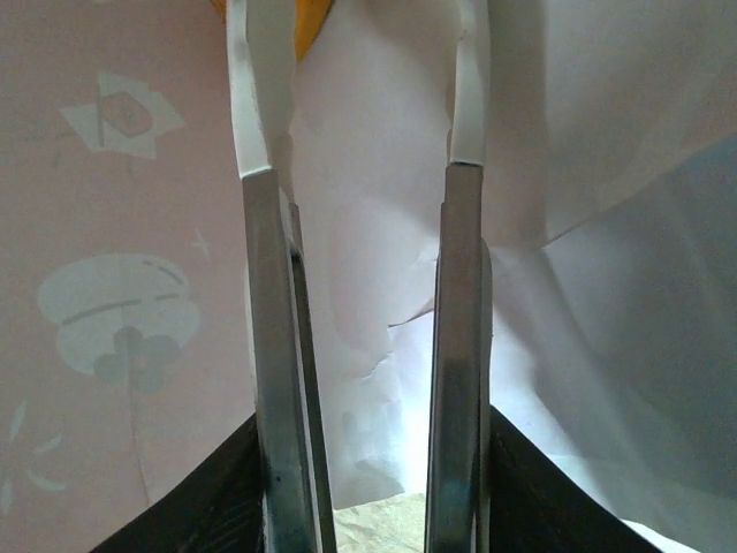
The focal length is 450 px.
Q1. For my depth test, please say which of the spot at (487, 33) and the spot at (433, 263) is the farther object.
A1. The spot at (433, 263)

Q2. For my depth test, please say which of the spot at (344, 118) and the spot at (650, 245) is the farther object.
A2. The spot at (344, 118)

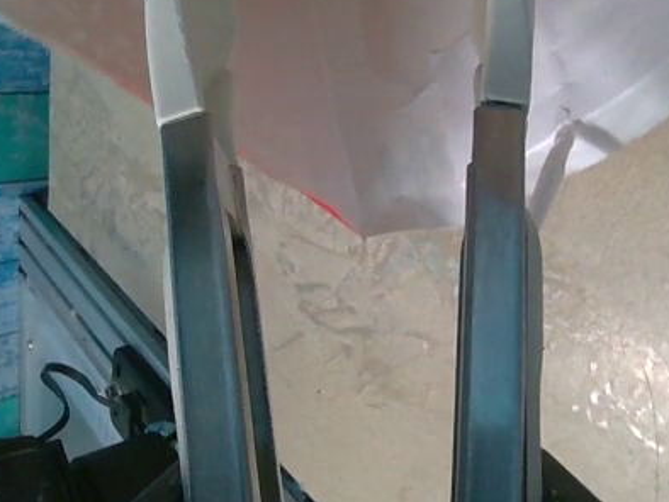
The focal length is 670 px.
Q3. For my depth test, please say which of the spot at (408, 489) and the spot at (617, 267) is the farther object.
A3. The spot at (408, 489)

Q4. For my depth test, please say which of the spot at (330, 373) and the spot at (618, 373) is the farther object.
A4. The spot at (330, 373)

